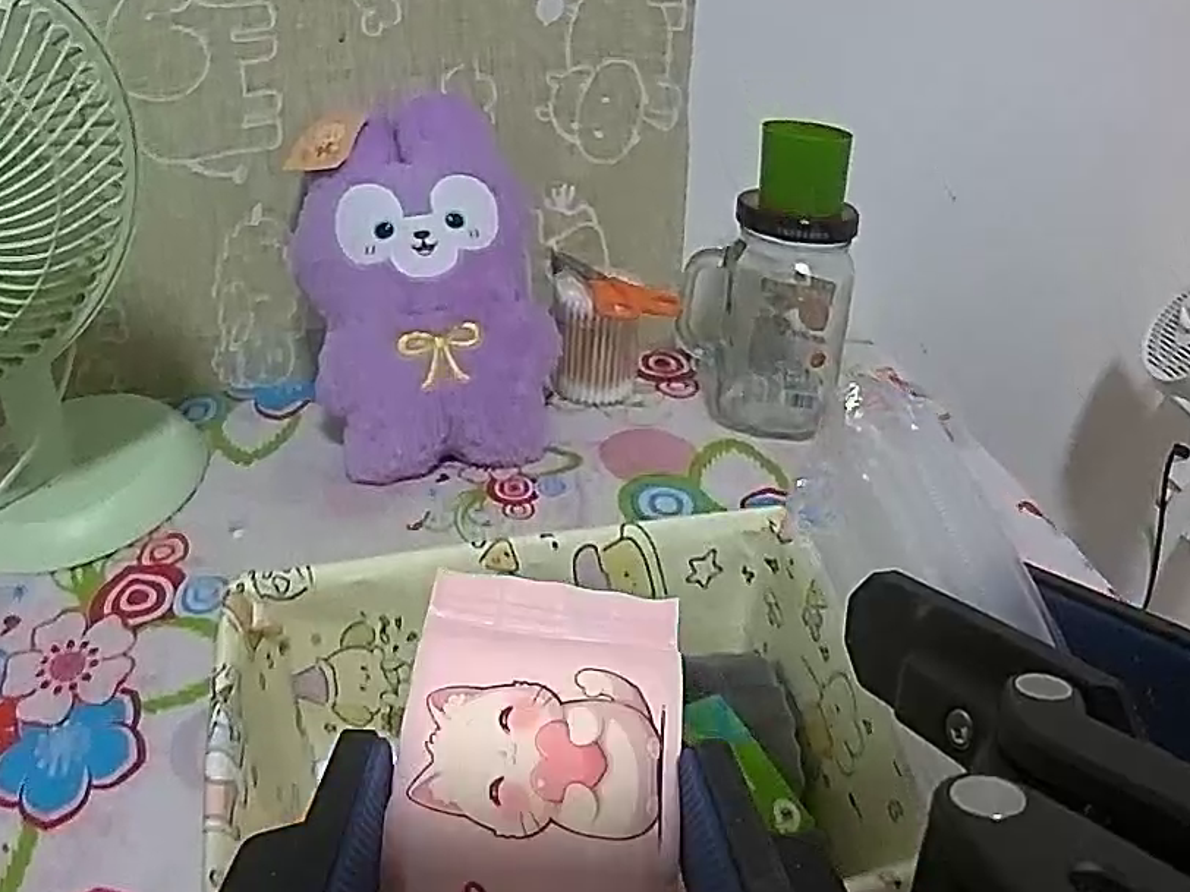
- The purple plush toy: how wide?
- 12.0 centimeters wide.
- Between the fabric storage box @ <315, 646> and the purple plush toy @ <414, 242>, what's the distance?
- Approximately 26.1 centimeters.
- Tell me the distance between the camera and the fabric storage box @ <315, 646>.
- Its depth is about 29.5 centimeters.
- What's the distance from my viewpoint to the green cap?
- It's roughly 44.6 centimeters from the lens.
